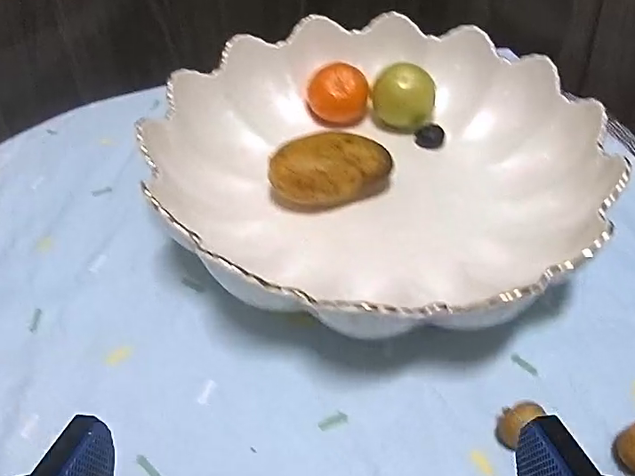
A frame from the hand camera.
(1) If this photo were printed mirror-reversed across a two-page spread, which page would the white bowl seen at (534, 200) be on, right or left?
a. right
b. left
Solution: b
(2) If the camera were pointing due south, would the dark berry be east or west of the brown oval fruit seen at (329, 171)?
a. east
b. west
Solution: b
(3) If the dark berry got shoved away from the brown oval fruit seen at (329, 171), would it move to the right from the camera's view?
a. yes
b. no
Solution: a
